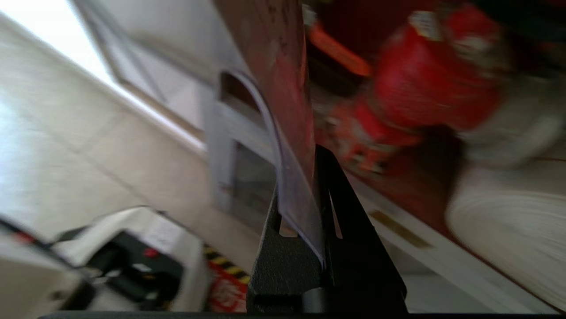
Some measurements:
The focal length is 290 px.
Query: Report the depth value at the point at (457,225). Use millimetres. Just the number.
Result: 369
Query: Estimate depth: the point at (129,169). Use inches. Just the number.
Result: 51.2
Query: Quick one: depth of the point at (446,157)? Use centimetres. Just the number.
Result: 42.2
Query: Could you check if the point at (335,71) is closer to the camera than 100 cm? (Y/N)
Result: Y
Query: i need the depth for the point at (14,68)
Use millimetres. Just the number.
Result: 1392
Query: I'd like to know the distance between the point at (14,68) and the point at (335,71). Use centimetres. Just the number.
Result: 172.4
